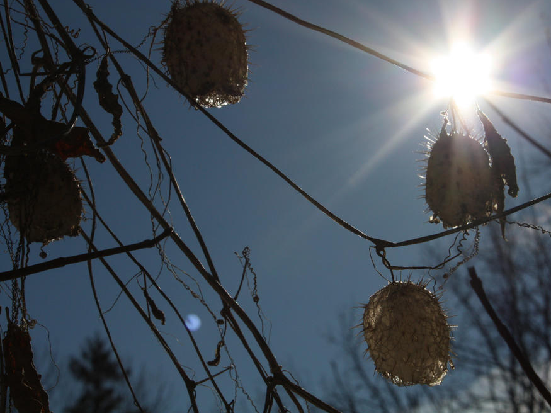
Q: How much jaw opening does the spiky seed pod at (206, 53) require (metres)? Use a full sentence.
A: The spiky seed pod at (206, 53) has a width of 0.037 metres.
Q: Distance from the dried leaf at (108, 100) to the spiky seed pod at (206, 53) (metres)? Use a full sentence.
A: The vector from the spiky seed pod at (206, 53) to the dried leaf at (108, 100) has a length of 0.049 metres.
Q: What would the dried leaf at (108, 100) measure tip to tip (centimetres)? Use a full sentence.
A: Measured end to end, the dried leaf at (108, 100) is approximately 3.5 centimetres.
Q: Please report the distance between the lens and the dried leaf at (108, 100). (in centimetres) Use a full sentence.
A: The dried leaf at (108, 100) appears at a camera distance of 37.0 centimetres.
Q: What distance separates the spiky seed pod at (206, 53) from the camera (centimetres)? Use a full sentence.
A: Seen from the camera, the spiky seed pod at (206, 53) lies at a depth of 36.1 centimetres.
